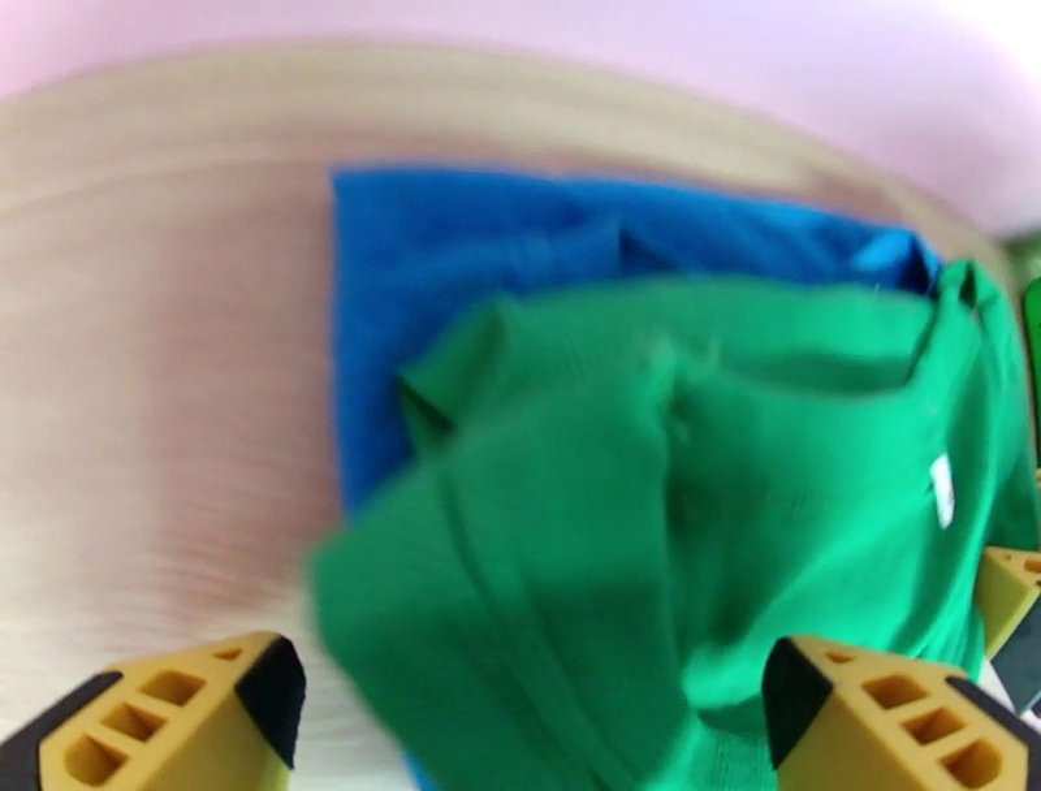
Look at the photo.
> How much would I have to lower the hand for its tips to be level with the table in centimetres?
approximately 3.4 cm
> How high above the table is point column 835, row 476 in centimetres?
approximately 5.5 cm
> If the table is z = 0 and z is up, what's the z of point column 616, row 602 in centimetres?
approximately 6.2 cm
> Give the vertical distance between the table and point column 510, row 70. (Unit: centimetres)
approximately 0.0 cm
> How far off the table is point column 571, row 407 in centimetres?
approximately 6.5 cm
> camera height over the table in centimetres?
approximately 12.2 cm
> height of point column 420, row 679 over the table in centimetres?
approximately 5.5 cm
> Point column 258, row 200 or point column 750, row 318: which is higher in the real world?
point column 750, row 318
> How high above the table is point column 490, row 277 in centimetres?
approximately 2.1 cm
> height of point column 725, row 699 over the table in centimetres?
approximately 4.0 cm
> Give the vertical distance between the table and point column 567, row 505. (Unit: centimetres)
approximately 6.4 cm
